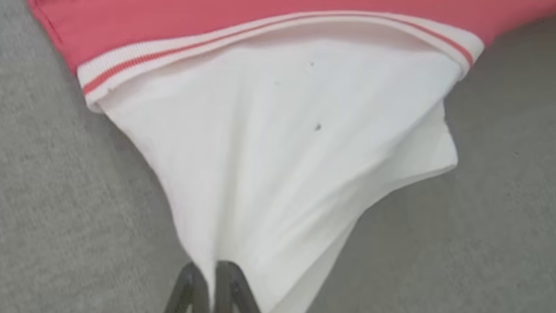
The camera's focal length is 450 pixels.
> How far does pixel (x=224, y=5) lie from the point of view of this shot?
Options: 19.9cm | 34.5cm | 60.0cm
19.9cm
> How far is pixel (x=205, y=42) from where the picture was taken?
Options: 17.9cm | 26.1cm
17.9cm
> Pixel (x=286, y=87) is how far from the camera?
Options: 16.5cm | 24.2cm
16.5cm
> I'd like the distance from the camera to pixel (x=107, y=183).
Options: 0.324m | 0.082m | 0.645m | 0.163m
0.163m
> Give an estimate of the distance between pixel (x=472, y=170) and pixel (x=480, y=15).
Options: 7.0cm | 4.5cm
7.0cm
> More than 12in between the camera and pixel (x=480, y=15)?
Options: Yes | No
No
